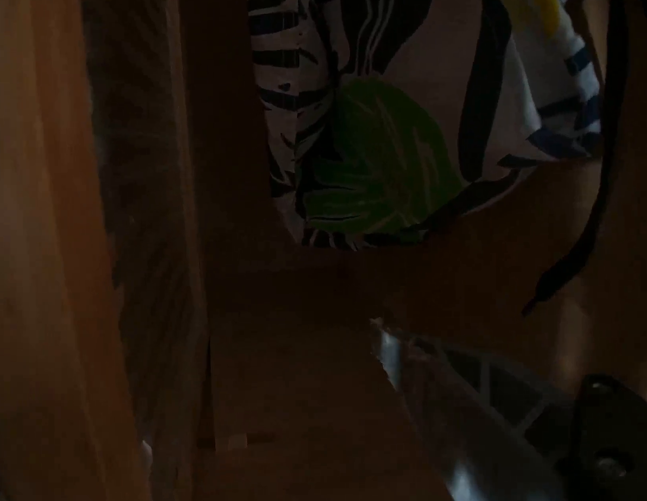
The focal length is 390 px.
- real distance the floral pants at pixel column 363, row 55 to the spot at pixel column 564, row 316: 14.9 centimetres
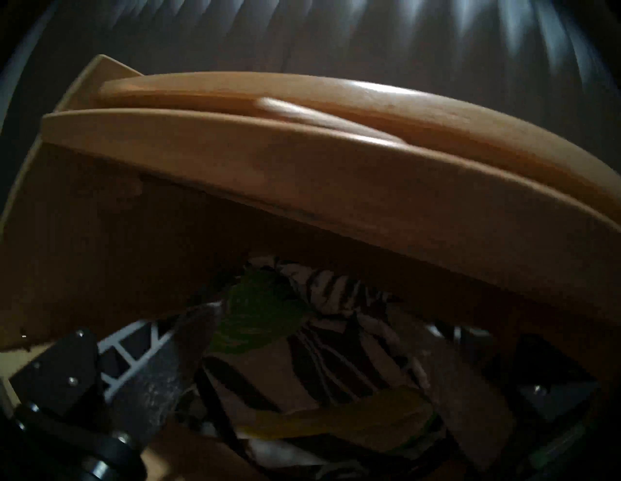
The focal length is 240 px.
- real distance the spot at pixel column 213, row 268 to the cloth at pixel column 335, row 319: 16.9 centimetres
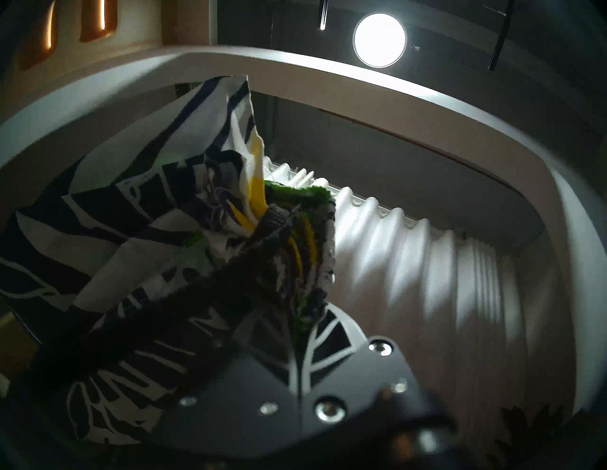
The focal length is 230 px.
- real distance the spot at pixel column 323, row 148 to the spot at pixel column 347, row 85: 290.4 centimetres
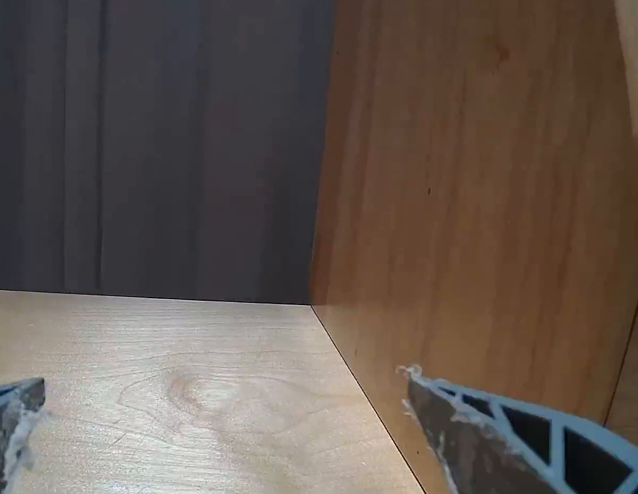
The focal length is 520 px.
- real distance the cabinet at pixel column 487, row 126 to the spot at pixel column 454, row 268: 6.7 centimetres
